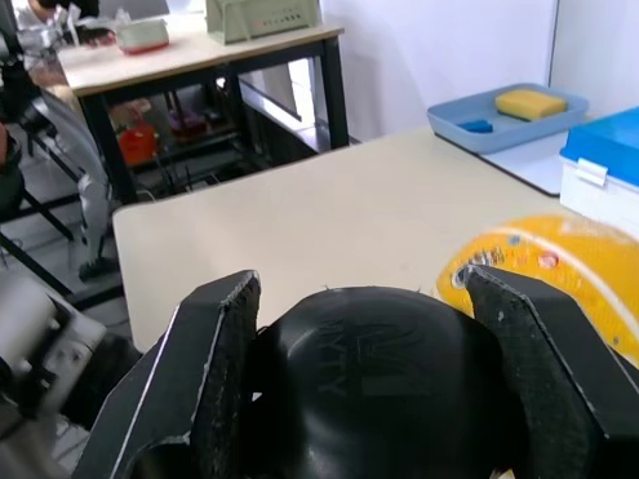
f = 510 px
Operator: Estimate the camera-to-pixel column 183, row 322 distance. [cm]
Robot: It's roughly 7.3 centimeters from the lens.
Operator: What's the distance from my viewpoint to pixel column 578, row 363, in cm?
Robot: Somewhere near 6.4 centimeters.
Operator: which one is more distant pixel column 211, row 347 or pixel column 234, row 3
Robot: Pixel column 234, row 3 is further.
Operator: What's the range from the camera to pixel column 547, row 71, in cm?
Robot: The depth is 103.3 centimeters.
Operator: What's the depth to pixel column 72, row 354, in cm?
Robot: Around 30.6 centimeters.
